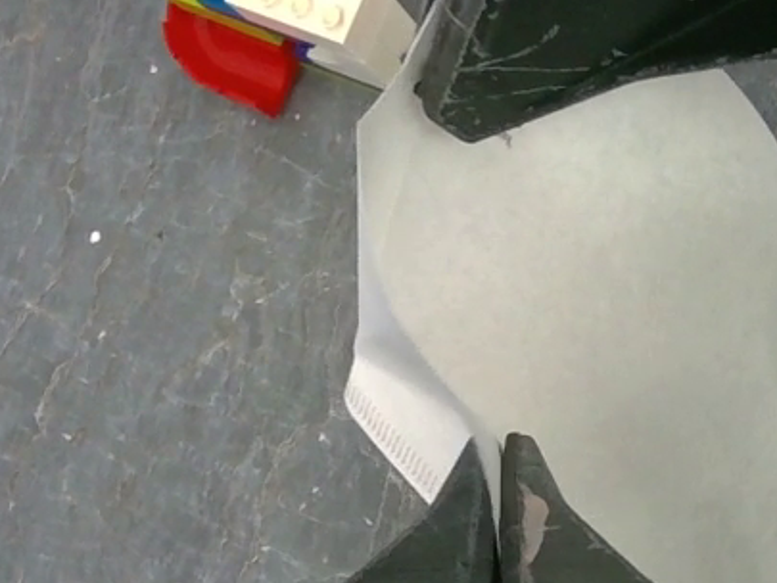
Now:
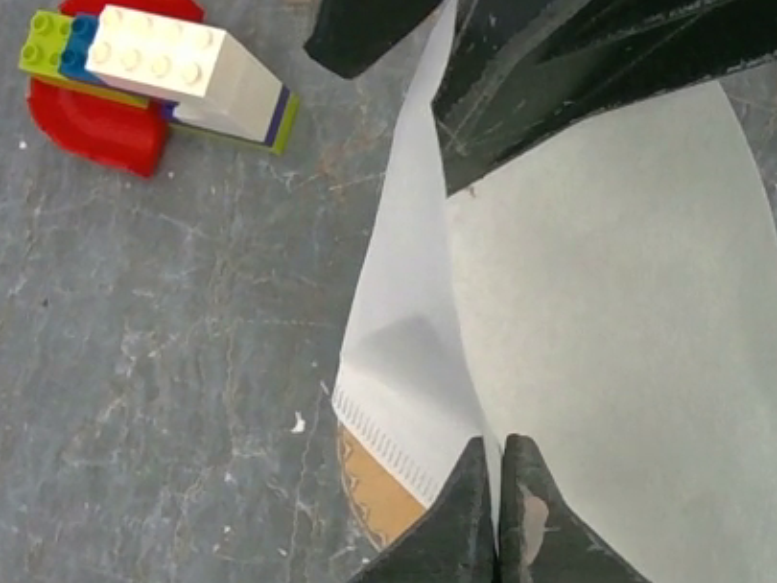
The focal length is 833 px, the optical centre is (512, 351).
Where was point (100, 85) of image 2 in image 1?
[237, 18]
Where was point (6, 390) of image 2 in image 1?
[115, 317]
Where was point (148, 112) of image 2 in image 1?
[282, 50]
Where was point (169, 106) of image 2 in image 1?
[304, 47]
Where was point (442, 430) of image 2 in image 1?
moved
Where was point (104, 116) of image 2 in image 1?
[237, 49]
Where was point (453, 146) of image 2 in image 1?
moved
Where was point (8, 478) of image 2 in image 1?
[109, 405]
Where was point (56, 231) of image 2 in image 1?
[178, 162]
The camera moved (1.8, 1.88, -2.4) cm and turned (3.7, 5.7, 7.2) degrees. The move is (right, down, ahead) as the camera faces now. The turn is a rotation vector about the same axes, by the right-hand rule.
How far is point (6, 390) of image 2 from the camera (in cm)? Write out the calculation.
Match in image 1: (115, 317)
Lens distortion: small
Without the rotation = (115, 317) rotated by (-3.7, -5.7, -7.2) degrees = (10, 429)
Shift in y = 429 - 390 = 39 px
Pixels from centre = 429 - 351 = 78 px
Depth = (focal length * move down - pixels from centre * move ahead) / shift = (833 * 1.88 - 78 * (-2.4)) / 39 = (1566.04 - (-187.2)) / 39 = 1753.24 / 39 = 45.0 cm
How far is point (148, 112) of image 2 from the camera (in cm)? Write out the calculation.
Match in image 1: (282, 50)
Lens distortion: small
Without the rotation = (282, 50) rotated by (-3.7, -5.7, -7.2) degrees = (162, 137)
Shift in y = 137 - 112 = 25 px
Pixels from centre = 137 - 351 = -214 px
Depth = (focal length * move down - pixels from centre * move ahead) / shift = (833 * 1.88 - (-214) * (-2.4)) / 25 = (1566.04 - 513.6) / 25 = 1052.44 / 25 = 42.1 cm
